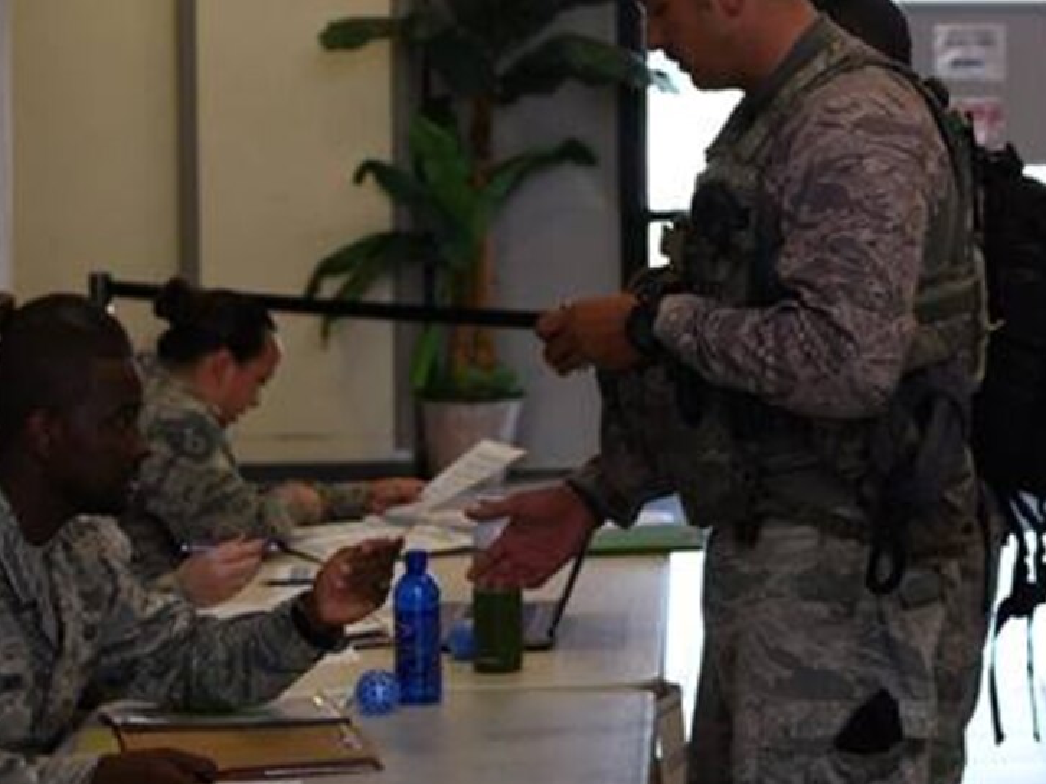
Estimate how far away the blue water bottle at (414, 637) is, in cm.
432.0
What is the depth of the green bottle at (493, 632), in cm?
455.1
